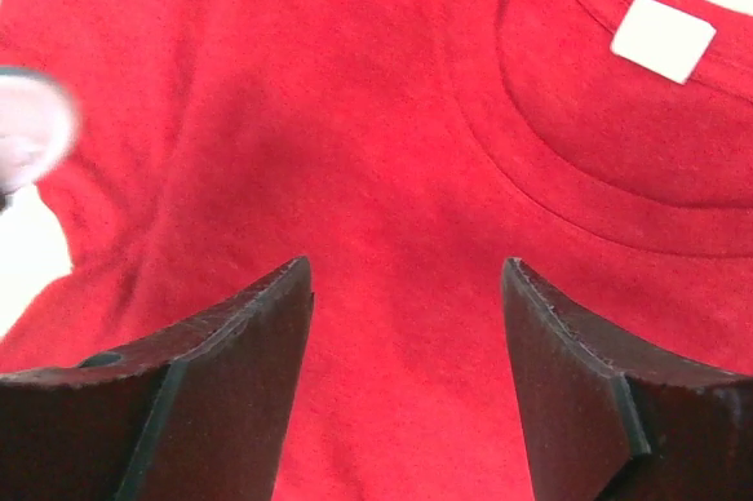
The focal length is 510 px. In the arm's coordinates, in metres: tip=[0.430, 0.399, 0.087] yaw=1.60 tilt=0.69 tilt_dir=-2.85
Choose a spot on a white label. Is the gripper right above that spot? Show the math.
White label: at (659, 36)
Going straight down, the gripper lands at: (442, 223)
Offset right in the image ≈ 0.075 m
Offset up in the image ≈ 0.071 m
Image right, in the arm's axes = (cos(yaw), sin(yaw)) = (cos(1.60), sin(1.60)) = (-0.029, 1.000)
Image up, in the arm's axes = (-sin(yaw), cos(yaw)) = (-1.000, -0.029)
Move = offset right × image right + offset up × image up = 0.075 × (-0.029, 1.000) + 0.071 × (-1.000, -0.029) = (-0.073, 0.073) m
Target = tip + move = (0.430, 0.399) + (-0.073, 0.073) = (0.357, 0.472) m
Distance to move = √((-0.073)² + 0.073²) = 0.103 m
Lined up (within 0.02 m)? 0.103 ≥ 0.02, so no
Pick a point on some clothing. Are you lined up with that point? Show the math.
Clothing: at (382, 92)
Going straight down, the gripper lands at: (442, 223)
Offset right in the image ≈ -0.023 m
Offset up in the image ≈ 0.052 m
Image right, in the arm's axes = (cos(yaw), sin(yaw)) = (cos(1.60), sin(1.60)) = (-0.029, 1.000)
Image up, in the arm's axes = (-sin(yaw), cos(yaw)) = (-1.000, -0.029)
Move = offset right × image right + offset up × image up = -0.023 × (-0.029, 1.000) + 0.052 × (-1.000, -0.029) = (-0.051, -0.025) m
Target = tip + move = (0.430, 0.399) + (-0.051, -0.025) = (0.379, 0.374) m
Distance to move = √((-0.051)² + (-0.025)²) = 0.057 m
Lined up (within 0.02 m)? 0.057 ≥ 0.02, so no
